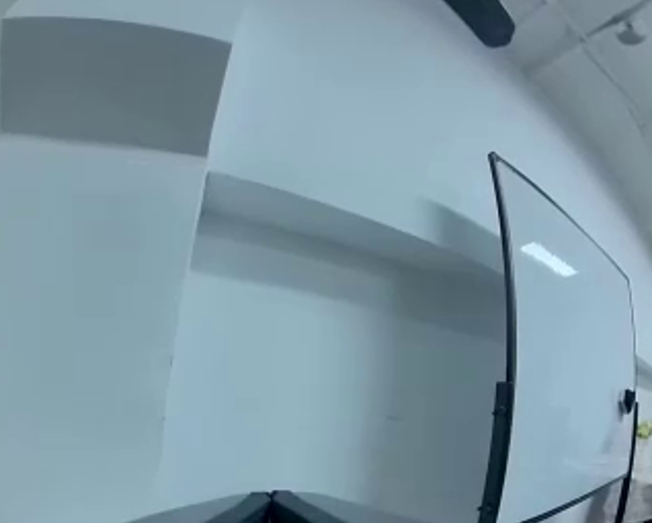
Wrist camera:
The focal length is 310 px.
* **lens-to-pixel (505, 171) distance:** 0.805 metres.
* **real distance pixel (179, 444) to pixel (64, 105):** 0.678 metres.
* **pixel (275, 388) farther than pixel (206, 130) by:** 0.120 metres.
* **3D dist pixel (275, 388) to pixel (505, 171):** 0.803 metres.
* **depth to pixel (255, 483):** 0.545 metres.
